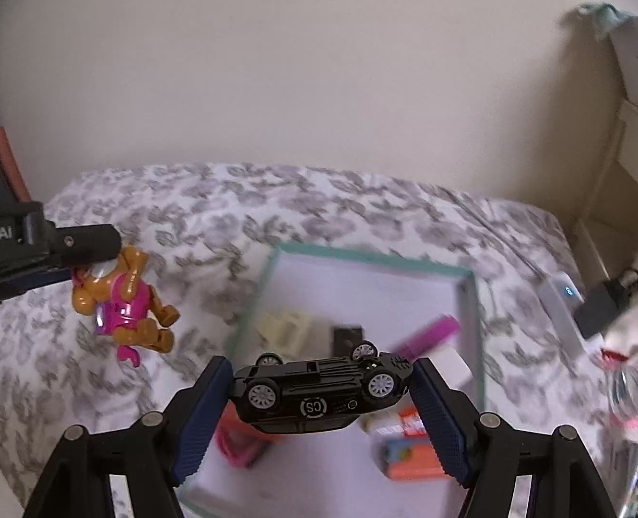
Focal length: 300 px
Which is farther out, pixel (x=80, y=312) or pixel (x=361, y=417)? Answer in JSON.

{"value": "pixel (x=361, y=417)"}

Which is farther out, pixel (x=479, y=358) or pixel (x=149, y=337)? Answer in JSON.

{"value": "pixel (x=479, y=358)"}

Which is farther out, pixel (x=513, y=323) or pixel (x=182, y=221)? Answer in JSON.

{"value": "pixel (x=182, y=221)"}

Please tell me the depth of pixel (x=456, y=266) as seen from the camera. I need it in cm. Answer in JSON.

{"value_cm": 30.9}

